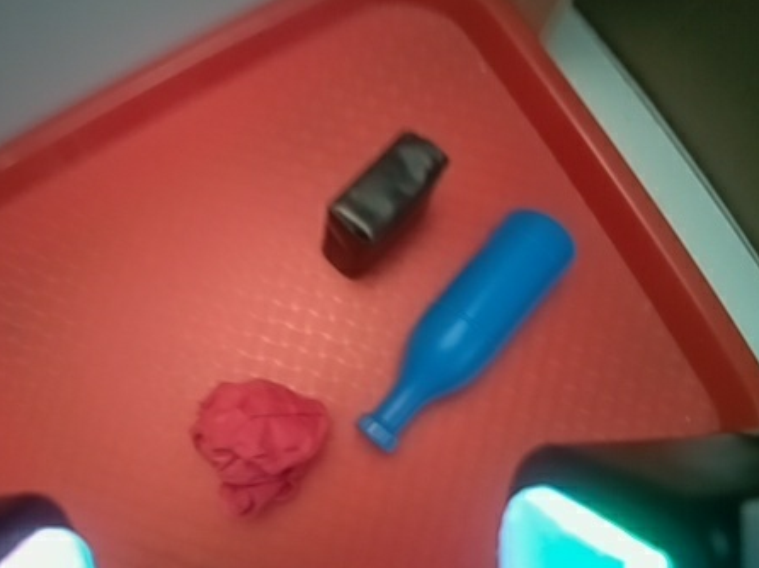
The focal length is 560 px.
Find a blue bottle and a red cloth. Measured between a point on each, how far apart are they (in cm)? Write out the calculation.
Blue bottle: at (465, 327), depth ≈ 21.0 cm
Red cloth: at (261, 432), depth ≈ 19.2 cm
Gap in the image plane ≈ 8.3 cm
Depth gap = 21.0 − 19.2 = 1.8 cm
Straight-line distance = √(gap in the image plane² + depth gap²) = √(8.3² + 1.8²) = 8.5 cm
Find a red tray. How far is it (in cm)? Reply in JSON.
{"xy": [28, 330], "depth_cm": 24.5}
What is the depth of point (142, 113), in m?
0.254
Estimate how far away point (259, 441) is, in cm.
19.0
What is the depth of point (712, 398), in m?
0.230
